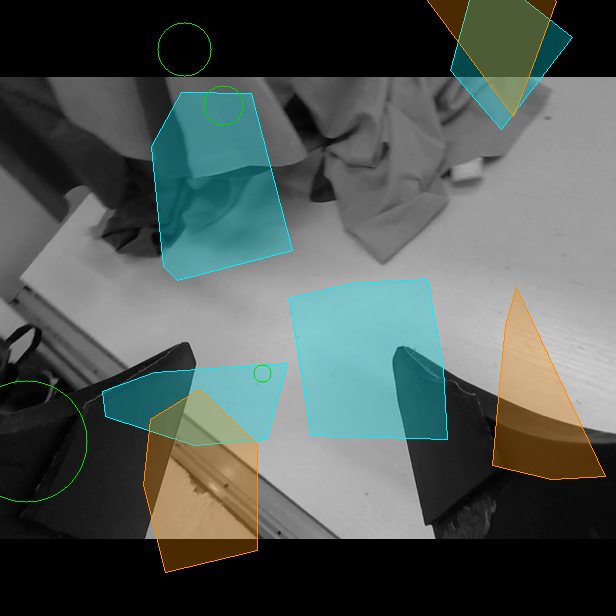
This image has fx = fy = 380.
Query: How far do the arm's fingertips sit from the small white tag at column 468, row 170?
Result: 13.7 in
